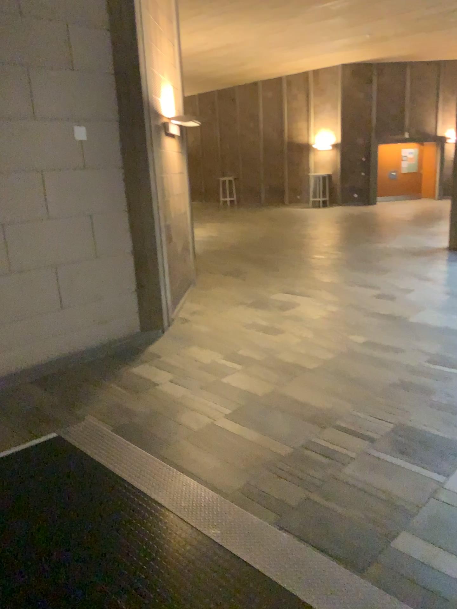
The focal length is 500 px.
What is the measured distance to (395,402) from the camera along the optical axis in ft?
11.3

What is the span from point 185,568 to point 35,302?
289 cm

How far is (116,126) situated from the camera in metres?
4.64

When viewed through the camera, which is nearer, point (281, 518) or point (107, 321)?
point (281, 518)

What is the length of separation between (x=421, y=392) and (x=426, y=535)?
1482 millimetres

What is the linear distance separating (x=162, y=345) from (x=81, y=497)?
2.28 metres

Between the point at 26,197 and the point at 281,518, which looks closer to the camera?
the point at 281,518

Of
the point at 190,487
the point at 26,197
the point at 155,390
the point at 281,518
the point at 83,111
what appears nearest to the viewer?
the point at 281,518

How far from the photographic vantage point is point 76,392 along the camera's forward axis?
386 centimetres

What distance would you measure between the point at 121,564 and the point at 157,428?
119cm

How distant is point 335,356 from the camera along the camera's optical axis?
168 inches

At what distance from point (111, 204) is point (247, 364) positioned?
1961 millimetres

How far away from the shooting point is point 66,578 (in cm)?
201

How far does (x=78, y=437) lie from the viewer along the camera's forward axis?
3.16 m

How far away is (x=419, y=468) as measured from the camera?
2689mm

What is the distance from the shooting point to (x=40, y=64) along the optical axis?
404 cm

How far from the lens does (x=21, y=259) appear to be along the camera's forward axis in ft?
13.7

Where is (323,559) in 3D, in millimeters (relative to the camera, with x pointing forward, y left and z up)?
(2094, -399, -1084)

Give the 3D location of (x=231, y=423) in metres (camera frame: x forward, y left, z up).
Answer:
(3.27, -0.02, -0.81)

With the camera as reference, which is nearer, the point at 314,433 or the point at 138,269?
the point at 314,433

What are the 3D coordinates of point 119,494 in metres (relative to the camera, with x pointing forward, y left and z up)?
(2.55, 0.55, -1.00)

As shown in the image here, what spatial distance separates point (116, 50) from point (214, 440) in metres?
3.50

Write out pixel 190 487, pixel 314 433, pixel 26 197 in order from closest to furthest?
1. pixel 190 487
2. pixel 314 433
3. pixel 26 197
